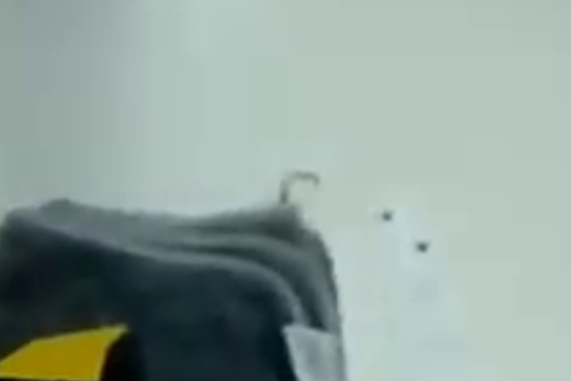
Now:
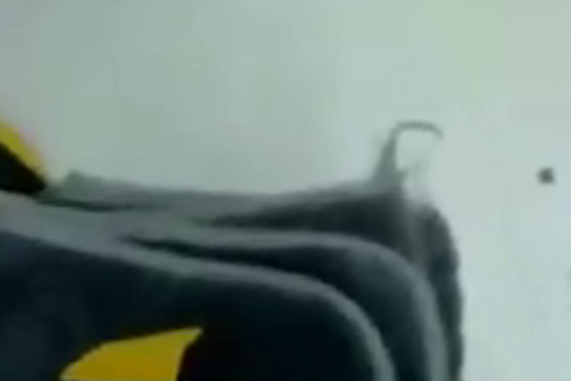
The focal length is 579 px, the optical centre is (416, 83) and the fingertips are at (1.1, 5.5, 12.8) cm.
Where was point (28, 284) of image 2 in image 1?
[56, 263]
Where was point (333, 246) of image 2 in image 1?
[258, 244]
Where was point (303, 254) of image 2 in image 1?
[239, 247]
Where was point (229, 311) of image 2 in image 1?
[199, 278]
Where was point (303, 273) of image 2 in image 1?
[244, 258]
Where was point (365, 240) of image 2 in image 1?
[281, 242]
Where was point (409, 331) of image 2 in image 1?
[318, 301]
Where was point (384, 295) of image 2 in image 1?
[301, 276]
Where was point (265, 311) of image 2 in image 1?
[222, 278]
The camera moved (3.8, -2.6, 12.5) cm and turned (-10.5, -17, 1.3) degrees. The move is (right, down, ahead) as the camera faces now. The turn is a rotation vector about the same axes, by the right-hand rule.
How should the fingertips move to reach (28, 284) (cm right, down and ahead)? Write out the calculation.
In image 1: (56, 263)
Lens distortion: significant, but it mostly cancels in the depth
Without the rotation = (56, 263) rotated by (10.5, 17, -1.3) degrees = (273, 142)
Shift in x = 273 - 28 = 245 px
Pixels from centre = 273 - 416 = -143 px
Depth = (focal length · move right - pixels from centre · move ahead) / shift = (579 · 3.8 - (-143) · 12.5) / 245 = (2200.2 - (-1787.5)) / 245 = 3987.7 / 245 = 16.3 cm
Right of the camera ≈ -13.9 cm
Down from the camera ≈ 7.2 cm
From the fingertips = (right, down, depth) - fingertips = (-13.9, 7.2, 16.3) - (1.1, 5.5, 12.8) = (-15.0, 1.7, 3.5) cm
Between the fingers? no
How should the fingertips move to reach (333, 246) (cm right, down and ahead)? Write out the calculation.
In image 1: (258, 244)
Lens distortion: significant, but it mostly cancels in the depth
Without the rotation = (258, 244) rotated by (10.5, 17, -1.3) degrees = (438, 131)
Shift in y = 131 - 246 = -115 px
Pixels from centre = 131 - 83 = 48 px
Depth = (focal length · move down - pixels from centre · move ahead) / shift = (579 · (-2.6) - 48 · 12.5) / (-115) = (-1505.4 - 600) / (-115) = -2105.4 / (-115) = 18.3 cm
Right of the camera ≈ -2.7 cm
Down from the camera ≈ 5.3 cm
From the fingertips = (right, down, depth) - fingertips = (-2.7, 5.3, 18.3) - (1.1, 5.5, 12.8) = (-3.8, -0.2, 5.5) cm
Between the fingers? no
